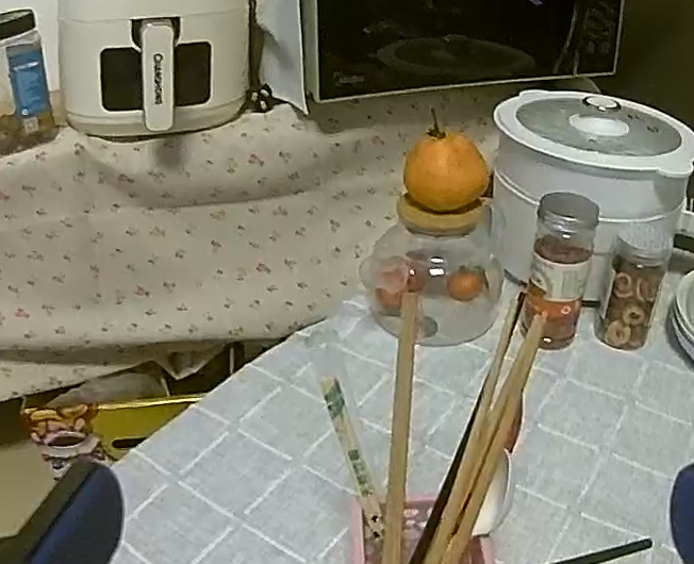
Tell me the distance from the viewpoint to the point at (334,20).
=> 66.9 centimetres
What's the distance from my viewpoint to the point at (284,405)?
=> 56.7 centimetres
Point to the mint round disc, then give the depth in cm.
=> I don't see any mint round disc in this image.
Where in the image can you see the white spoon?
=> (495,490)
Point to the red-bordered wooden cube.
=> The camera can't see the red-bordered wooden cube from here.
